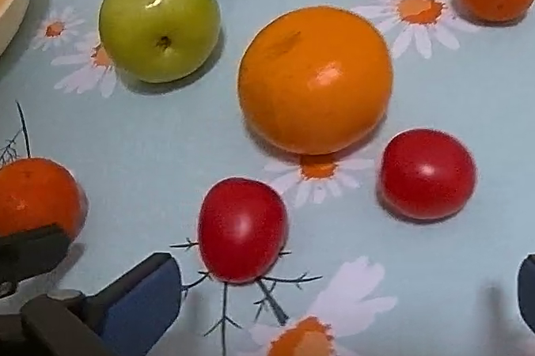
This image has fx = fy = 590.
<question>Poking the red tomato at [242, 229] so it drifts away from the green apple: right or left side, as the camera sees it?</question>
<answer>left</answer>
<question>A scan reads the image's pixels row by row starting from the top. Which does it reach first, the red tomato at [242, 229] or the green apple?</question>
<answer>the green apple</answer>
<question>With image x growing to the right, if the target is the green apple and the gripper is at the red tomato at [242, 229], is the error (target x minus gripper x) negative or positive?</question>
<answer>negative</answer>
